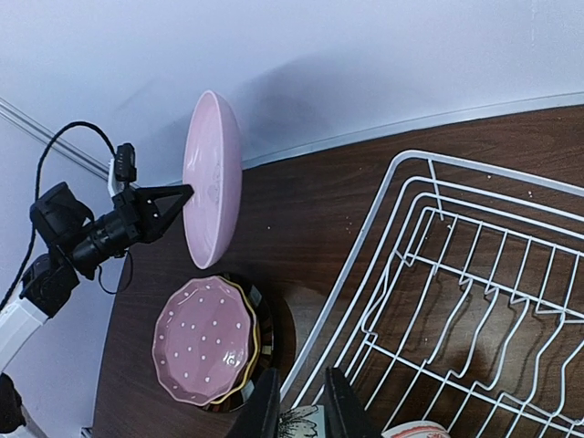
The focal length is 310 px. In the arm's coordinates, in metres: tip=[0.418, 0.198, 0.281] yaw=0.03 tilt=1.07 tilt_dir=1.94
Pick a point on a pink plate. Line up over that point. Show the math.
Pink plate: at (203, 326)
Where the gripper would land: (431, 377)
Gap right in the image ≈ -0.297 m
Gap up in the image ≈ 0.089 m
Image right, in the arm's axes = (cos(yaw), sin(yaw)) = (cos(0.03), sin(0.03)) = (1.000, 0.030)
Image up, in the arm's axes = (-sin(yaw), cos(yaw)) = (-0.030, 1.000)
Move = gap right × image right + gap up × image up = -0.297 × (1.000, 0.030) + 0.089 × (-0.030, 1.000) = (-0.300, 0.080) m
New position = tip + move = (0.418, 0.198) + (-0.300, 0.080) = (0.118, 0.278) m
Length of the move = √((-0.300)² + 0.080²) = 0.310 m
Already lined up (within 0.02 m)? 0.310 ≥ 0.02, so no
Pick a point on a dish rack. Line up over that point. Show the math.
Dish rack: at (422, 314)
Where the gripper would land: (431, 377)
Gap right in the image ≈ -0.001 m
Gap up in the image ≈ 0.073 m
Image right, in the arm's axes = (cos(yaw), sin(yaw)) = (cos(0.03), sin(0.03)) = (1.000, 0.030)
Image up, in the arm's axes = (-sin(yaw), cos(yaw)) = (-0.030, 1.000)
Move = gap right × image right + gap up × image up = -0.001 × (1.000, 0.030) + 0.073 × (-0.030, 1.000) = (-0.003, 0.073) m
New position = tip + move = (0.418, 0.198) + (-0.003, 0.073) = (0.415, 0.271) m
Length of the move = √((-0.003)² + 0.073²) = 0.073 m
Already lined up (within 0.02 m)? 0.073 ≥ 0.02, so no
